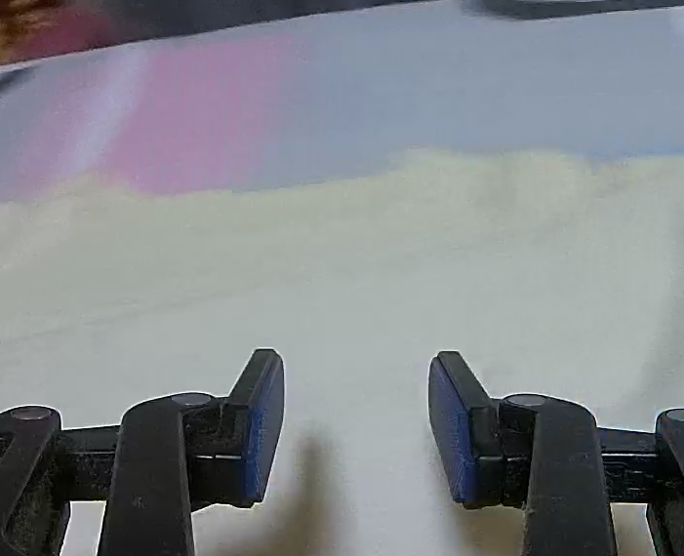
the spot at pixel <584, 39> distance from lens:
33.8 cm
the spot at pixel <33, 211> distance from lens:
33.4 cm
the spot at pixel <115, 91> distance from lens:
41.6 cm
